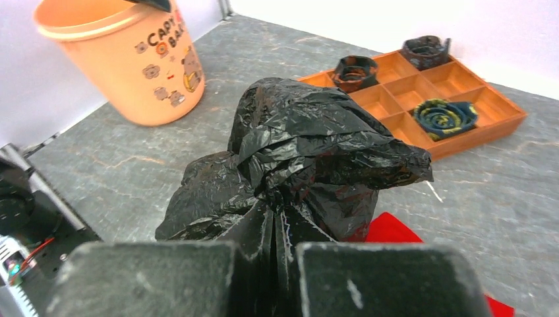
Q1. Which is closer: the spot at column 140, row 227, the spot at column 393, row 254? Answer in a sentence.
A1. Of the spot at column 140, row 227 and the spot at column 393, row 254, the camera is closer to the spot at column 393, row 254.

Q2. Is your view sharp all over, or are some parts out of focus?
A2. The gripper in the foreground is blurry, while the middle of the view is fairly clear and evenly lit.

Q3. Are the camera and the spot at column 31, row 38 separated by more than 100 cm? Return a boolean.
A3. false

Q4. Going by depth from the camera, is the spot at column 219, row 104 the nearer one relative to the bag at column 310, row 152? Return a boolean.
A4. false

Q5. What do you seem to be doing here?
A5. Handling a black plastic bag.

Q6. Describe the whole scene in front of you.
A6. A crumpled black plastic bag is at the gripper, above a grey surface with something red partly hidden behind it. An orange divided tray holding rolled-up dark items sits at the upper right, and an orange bucket with dark lettering and cartoon-like pictures is at the upper left. Part of some dark equipment with wires shows at the left edge.

